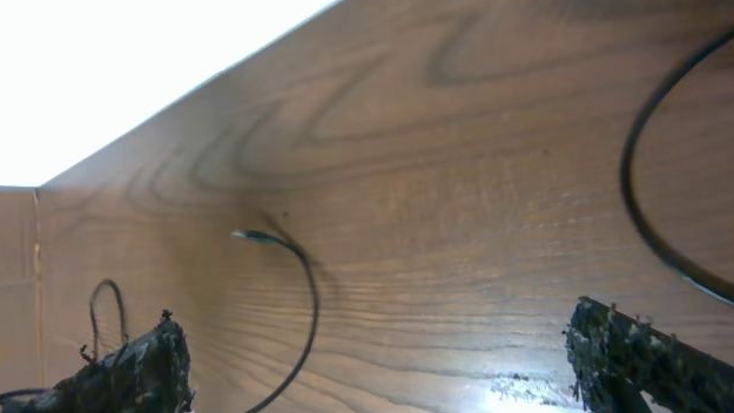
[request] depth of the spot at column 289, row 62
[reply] Roughly 355 mm.
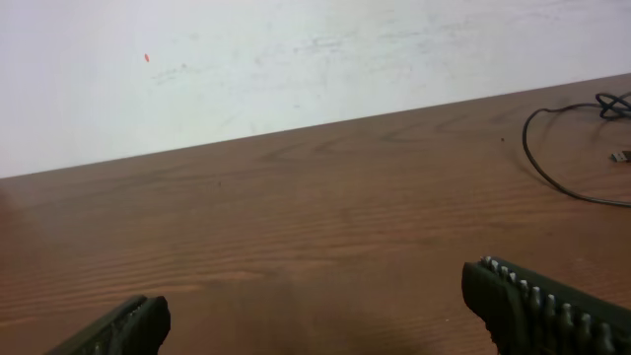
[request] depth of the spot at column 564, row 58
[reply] Roughly 612 mm.
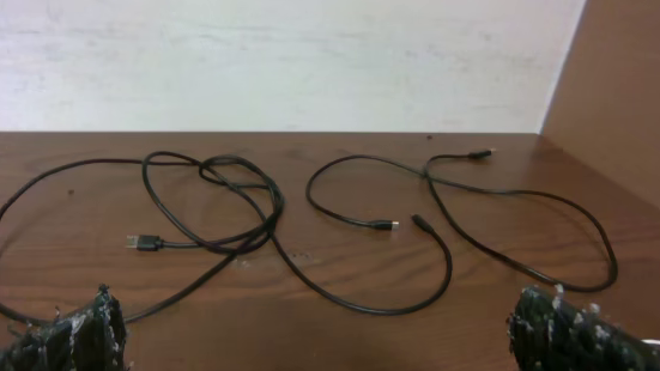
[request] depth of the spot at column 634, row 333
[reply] Roughly 328 mm.
